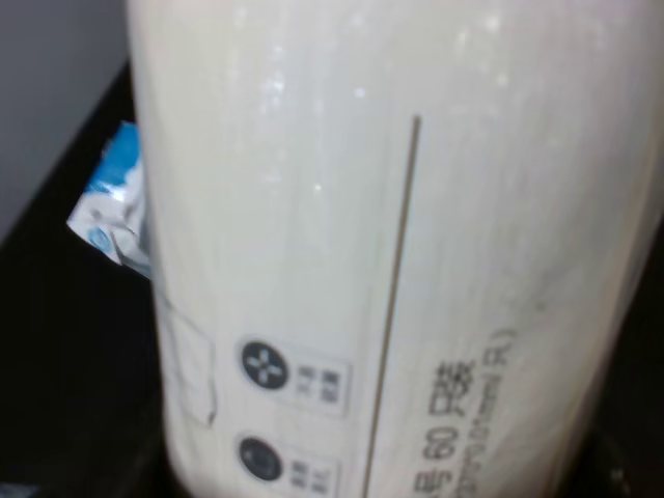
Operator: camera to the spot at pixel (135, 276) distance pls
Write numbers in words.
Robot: Seventeen inches
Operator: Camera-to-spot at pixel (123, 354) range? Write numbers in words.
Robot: Sixteen inches
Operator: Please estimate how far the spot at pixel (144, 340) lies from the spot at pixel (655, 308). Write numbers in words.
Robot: Twelve inches
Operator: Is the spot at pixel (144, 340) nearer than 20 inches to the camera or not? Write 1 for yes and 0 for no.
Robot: 1
